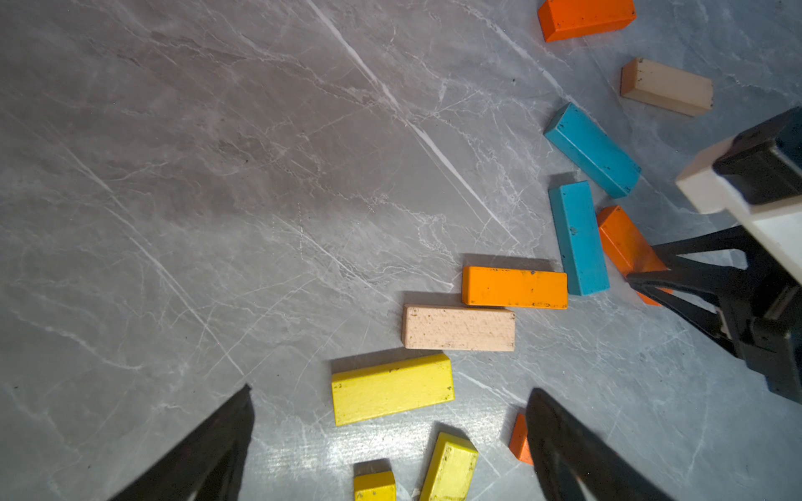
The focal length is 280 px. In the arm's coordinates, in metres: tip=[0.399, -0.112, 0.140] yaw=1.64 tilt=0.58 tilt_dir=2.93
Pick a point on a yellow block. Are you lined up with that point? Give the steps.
Yellow block: pixel (374, 392)
Where the gripper would land: (363, 331)
Error right in the picture ≈ 0.007 m
Error up in the picture ≈ -0.037 m
Picture right, in the arm's axes = (cos(yaw), sin(yaw)) = (cos(1.64), sin(1.64)) = (-0.069, 0.998)
Picture up, in the arm's axes = (-sin(yaw), cos(yaw)) = (-0.998, -0.069)
Move = error right * picture right + error up * picture up = 0.007 * (-0.069, 0.998) + (-0.037) * (-0.998, -0.069) = (0.036, 0.010) m
Goal = tip + move = (0.399, -0.112) + (0.036, 0.010) = (0.435, -0.102) m
Length of the move = sqrt(0.036^2 + 0.010^2) = 0.037 m
Lined up (within 0.02 m)? 0.037 >= 0.02, so no
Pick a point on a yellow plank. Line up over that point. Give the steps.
Yellow plank: pixel (449, 475)
Where the gripper would land: (363, 331)
Error right in the picture ≈ 0.063 m
Error up in the picture ≈ -0.097 m
Picture right, in the arm's axes = (cos(yaw), sin(yaw)) = (cos(1.64), sin(1.64)) = (-0.069, 0.998)
Picture up, in the arm's axes = (-sin(yaw), cos(yaw)) = (-0.998, -0.069)
Move = error right * picture right + error up * picture up = 0.063 * (-0.069, 0.998) + (-0.097) * (-0.998, -0.069) = (0.092, 0.070) m
Goal = tip + move = (0.399, -0.112) + (0.092, 0.070) = (0.491, -0.042) m
Length of the move = sqrt(0.092^2 + 0.070^2) = 0.116 m
Lined up before the move (within 0.02 m)? 0.116 >= 0.02, so no
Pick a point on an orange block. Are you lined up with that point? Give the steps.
Orange block: pixel (630, 253)
Where the gripper would land: (363, 331)
Error right in the picture ≈ 0.235 m
Error up in the picture ≈ 0.058 m
Picture right, in the arm's axes = (cos(yaw), sin(yaw)) = (cos(1.64), sin(1.64)) = (-0.069, 0.998)
Picture up, in the arm's axes = (-sin(yaw), cos(yaw)) = (-0.998, -0.069)
Move = error right * picture right + error up * picture up = 0.235 * (-0.069, 0.998) + 0.058 * (-0.998, -0.069) = (-0.074, 0.231) m
Goal = tip + move = (0.399, -0.112) + (-0.074, 0.231) = (0.325, 0.119) m
Length of the move = sqrt((-0.074)^2 + 0.231^2) = 0.243 m
Lined up (within 0.02 m)? 0.243 >= 0.02, so no
